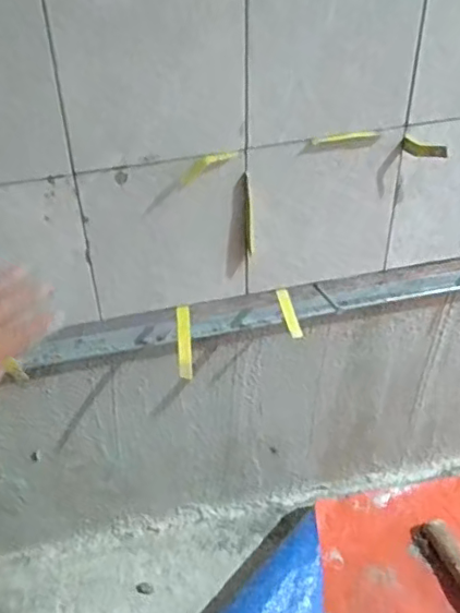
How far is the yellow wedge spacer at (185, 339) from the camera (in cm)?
60.8
